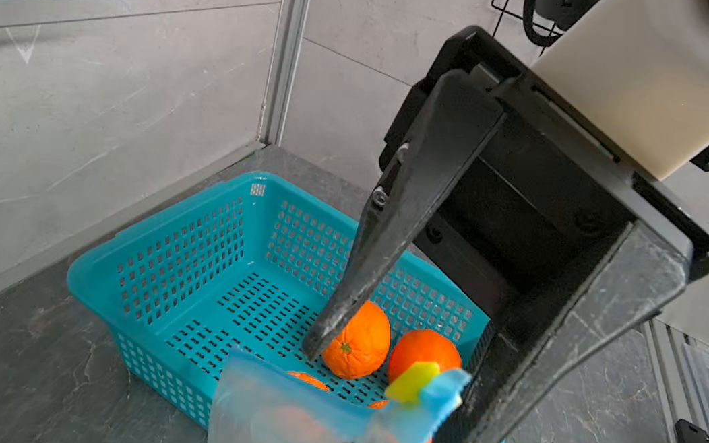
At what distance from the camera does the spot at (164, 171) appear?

65.7 cm

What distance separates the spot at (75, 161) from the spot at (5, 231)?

9.6 cm

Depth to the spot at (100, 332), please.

44.4 cm

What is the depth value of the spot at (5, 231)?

46.9 cm

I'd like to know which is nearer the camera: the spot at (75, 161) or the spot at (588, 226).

the spot at (588, 226)

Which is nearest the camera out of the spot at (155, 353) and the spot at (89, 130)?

the spot at (155, 353)

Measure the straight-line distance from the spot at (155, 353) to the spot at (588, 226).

29.6 cm

